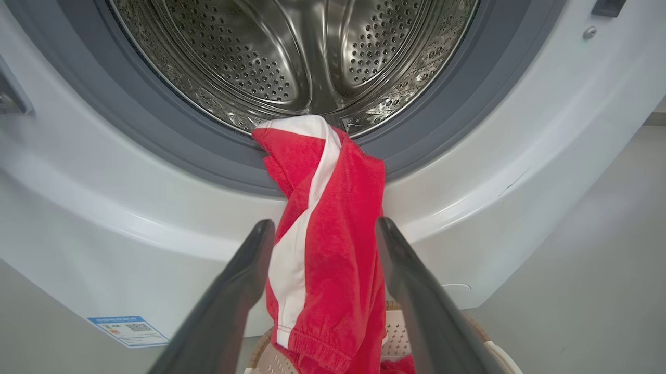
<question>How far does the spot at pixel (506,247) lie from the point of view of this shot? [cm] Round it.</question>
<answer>Maybe 29 cm.</answer>
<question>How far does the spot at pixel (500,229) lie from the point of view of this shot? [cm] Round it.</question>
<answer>Maybe 27 cm.</answer>
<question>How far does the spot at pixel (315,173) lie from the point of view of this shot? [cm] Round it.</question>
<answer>Maybe 22 cm.</answer>
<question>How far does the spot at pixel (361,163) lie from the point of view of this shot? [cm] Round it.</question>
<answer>Maybe 22 cm.</answer>
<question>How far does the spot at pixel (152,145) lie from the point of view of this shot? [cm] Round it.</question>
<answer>Maybe 21 cm.</answer>
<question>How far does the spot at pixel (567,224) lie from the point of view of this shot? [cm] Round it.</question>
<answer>Maybe 26 cm.</answer>
